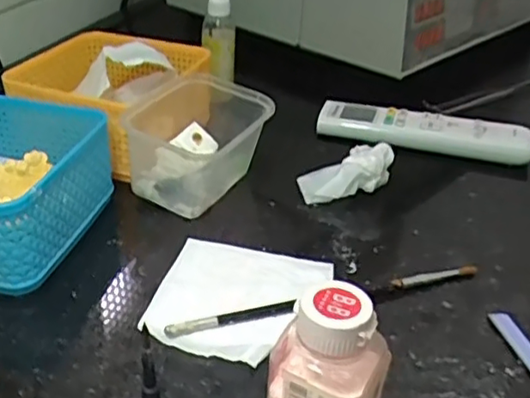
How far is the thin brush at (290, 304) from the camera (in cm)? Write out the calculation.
Edges: (165, 332), (477, 268)
Actual span across the line of sight ≈ 17.9 cm
Apparent span = sqrt((477 - 165)^2 + (332 - 268)^2) = 318 px
Focal length ≈ 630 px
Distance from the camera = focal length * actual span / apparent span = 630 * 17.9 / 318 = 35.5 cm
